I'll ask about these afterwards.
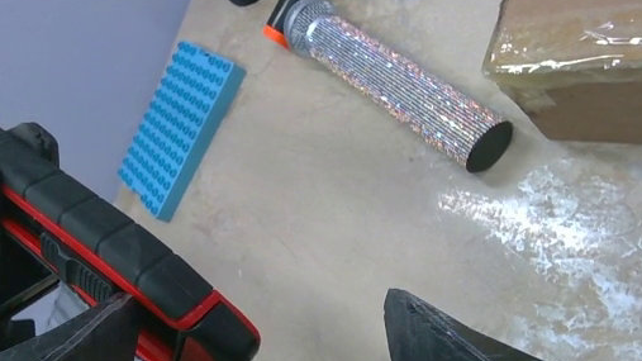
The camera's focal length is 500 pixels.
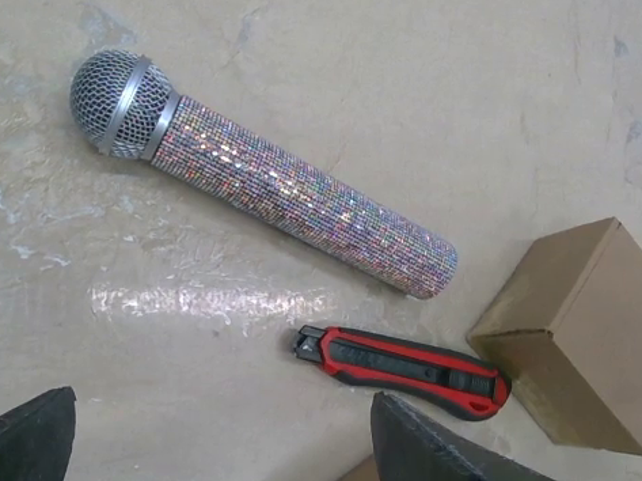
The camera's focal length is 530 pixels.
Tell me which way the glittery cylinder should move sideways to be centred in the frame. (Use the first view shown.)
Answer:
Left.
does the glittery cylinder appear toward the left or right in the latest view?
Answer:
Left.
